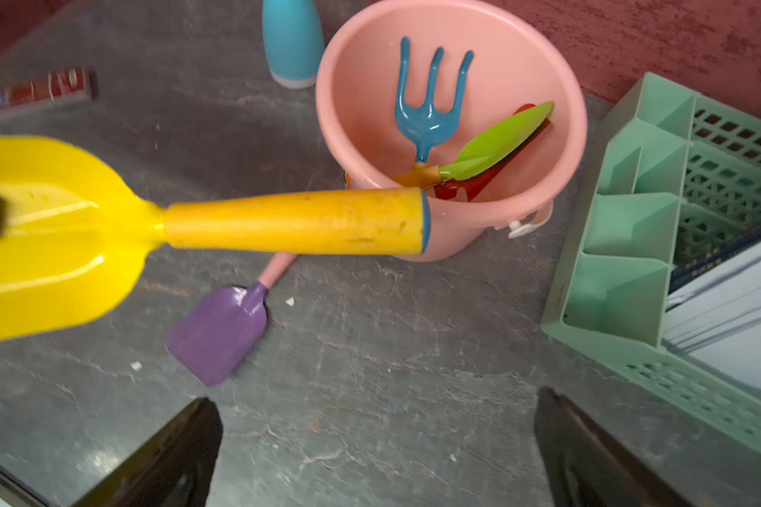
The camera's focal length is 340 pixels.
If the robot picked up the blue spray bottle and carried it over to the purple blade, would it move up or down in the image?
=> down
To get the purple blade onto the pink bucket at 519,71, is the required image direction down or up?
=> up
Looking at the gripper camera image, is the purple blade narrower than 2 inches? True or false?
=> false
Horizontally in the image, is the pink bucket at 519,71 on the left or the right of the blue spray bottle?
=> right
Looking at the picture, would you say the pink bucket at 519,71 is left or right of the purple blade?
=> right
